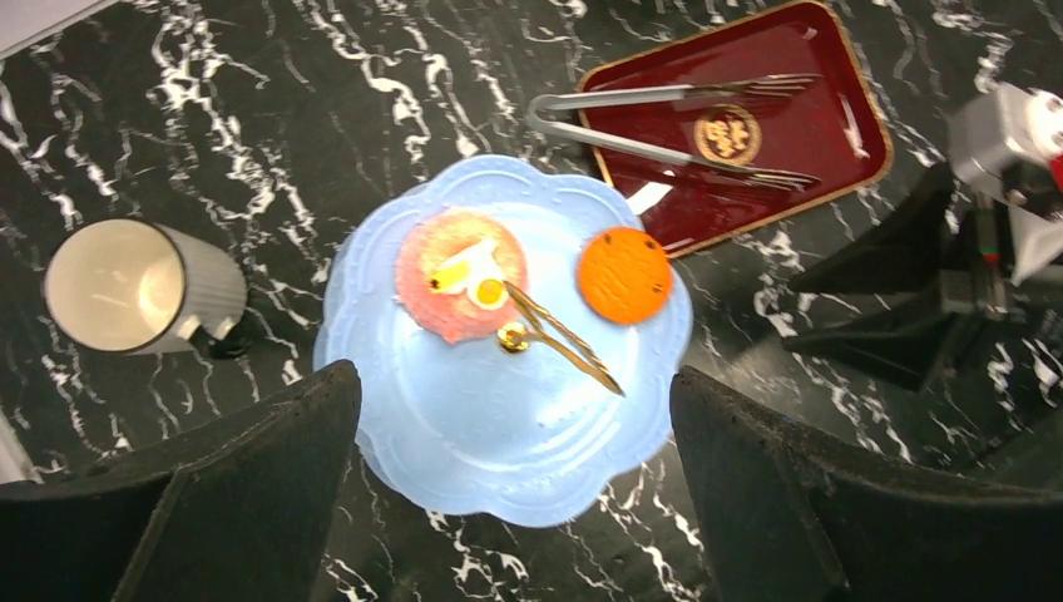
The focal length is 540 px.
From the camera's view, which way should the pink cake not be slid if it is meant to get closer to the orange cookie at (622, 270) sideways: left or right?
left

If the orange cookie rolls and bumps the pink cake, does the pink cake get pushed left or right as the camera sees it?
left

